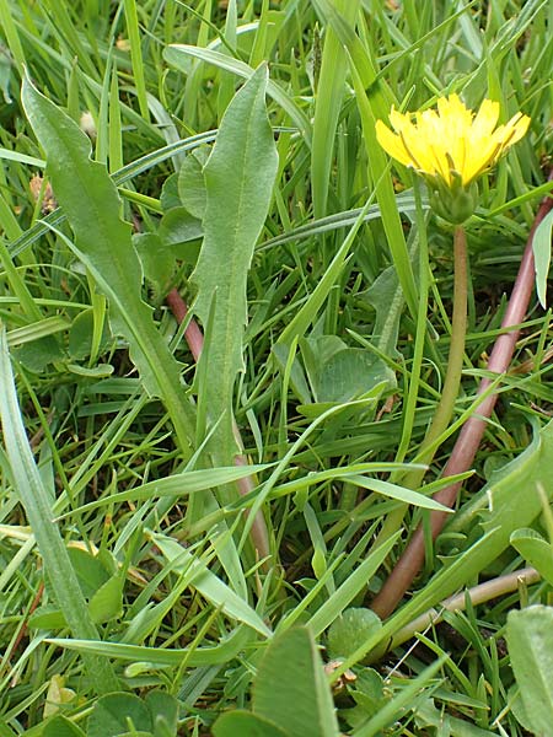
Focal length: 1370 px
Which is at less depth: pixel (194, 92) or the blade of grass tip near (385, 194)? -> The blade of grass tip near (385, 194)
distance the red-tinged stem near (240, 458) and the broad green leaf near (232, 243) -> 4.4 cm
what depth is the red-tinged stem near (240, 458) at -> 28.2 cm
